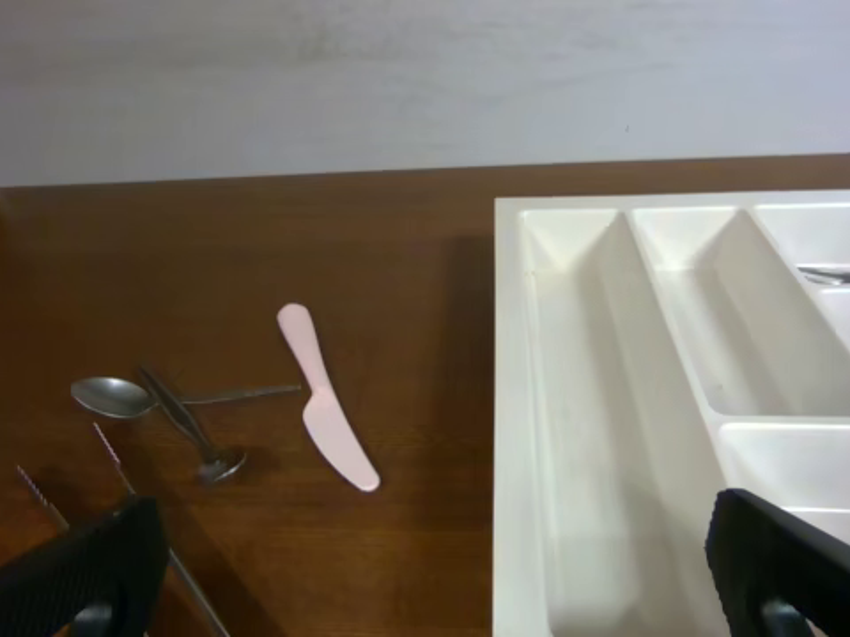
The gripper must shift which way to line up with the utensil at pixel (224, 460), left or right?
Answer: Left.
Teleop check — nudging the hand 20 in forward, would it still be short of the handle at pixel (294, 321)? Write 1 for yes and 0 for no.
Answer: 0
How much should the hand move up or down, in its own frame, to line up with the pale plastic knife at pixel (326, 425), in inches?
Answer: 4.8 in down.
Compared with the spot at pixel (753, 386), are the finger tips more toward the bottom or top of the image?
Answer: Bottom.
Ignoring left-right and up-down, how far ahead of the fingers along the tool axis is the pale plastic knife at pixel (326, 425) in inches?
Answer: 7.6 in.
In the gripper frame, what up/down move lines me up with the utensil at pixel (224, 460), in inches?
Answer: 5.1 in down.
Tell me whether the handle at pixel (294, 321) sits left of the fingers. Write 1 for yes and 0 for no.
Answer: 1
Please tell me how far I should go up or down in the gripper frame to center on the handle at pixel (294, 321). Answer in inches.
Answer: 4.2 in down.
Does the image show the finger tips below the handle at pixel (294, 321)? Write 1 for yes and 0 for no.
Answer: 1.
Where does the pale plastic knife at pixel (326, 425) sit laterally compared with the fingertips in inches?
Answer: 2.5 in to the left.
